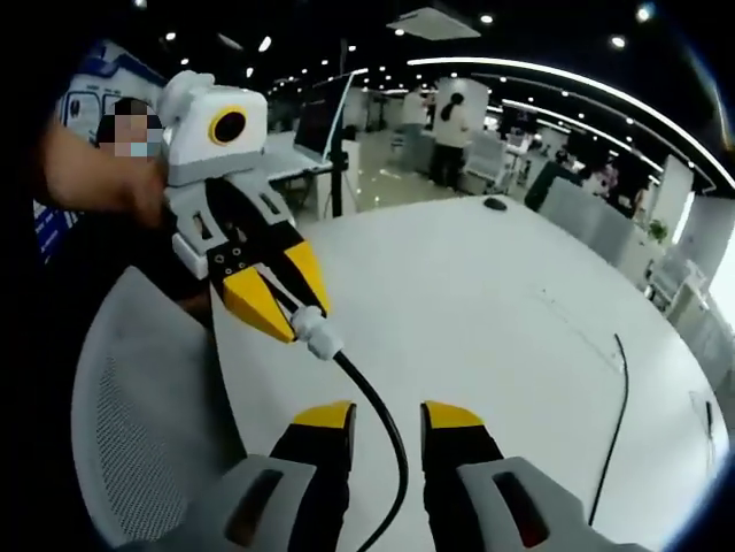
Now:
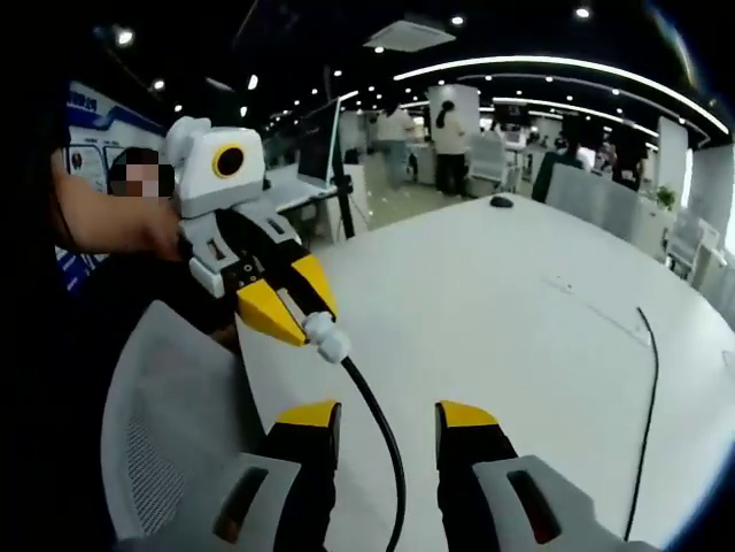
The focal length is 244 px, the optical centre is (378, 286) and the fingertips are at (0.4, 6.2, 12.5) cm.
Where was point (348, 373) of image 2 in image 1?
[343, 369]
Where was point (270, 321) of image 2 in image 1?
[256, 313]
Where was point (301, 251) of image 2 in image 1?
[295, 237]
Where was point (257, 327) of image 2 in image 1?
[240, 316]
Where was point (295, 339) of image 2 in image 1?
[283, 336]
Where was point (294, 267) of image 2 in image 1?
[287, 255]
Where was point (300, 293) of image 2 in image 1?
[290, 283]
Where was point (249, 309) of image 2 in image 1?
[234, 299]
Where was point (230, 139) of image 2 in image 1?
[233, 102]
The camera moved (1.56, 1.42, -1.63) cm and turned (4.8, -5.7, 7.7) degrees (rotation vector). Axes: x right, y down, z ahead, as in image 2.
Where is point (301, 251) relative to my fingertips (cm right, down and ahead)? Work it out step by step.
Match in image 1: (295, 237)
Lens distortion: small
Without the rotation = (295, 237) rotated by (-4.8, 5.7, -7.7) degrees = (318, 268)
Parallax in x = 318 − 301 = 17 px
Pixels from centre = 318 − 378 = -60 px
Depth = (focal length × move right − pixels from centre × move ahead) ÷ parallax = (244 × 1.56 − (-60) × (-1.63)) ÷ 17 = (380.64 − 97.8) ÷ 17 = 282.84 ÷ 17 = 16.6 cm
Right of the camera ≈ -5.4 cm
Down from the camera ≈ -2.5 cm
From the fingertips = (right, down, depth) − fingertips = (-5.4, -2.5, 16.6) − (0.4, 6.2, 12.5) = (-5.8, -8.7, 4.1) cm
Between the fingers? no
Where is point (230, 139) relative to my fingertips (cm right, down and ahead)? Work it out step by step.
Match in image 1: (233, 102)
Lens distortion: too large to triangulate
Depth by eye ≈ 13.1 cm
Right of the camera ≈ -10.9 cm
Down from the camera ≈ -10.8 cm
From the fingertips = (right, down, depth) − fingertips = (-10.9, -10.8, 13.1) − (0.4, 6.2, 12.5) = (-11.3, -17.0, 0.6) cm
Between the fingers? no
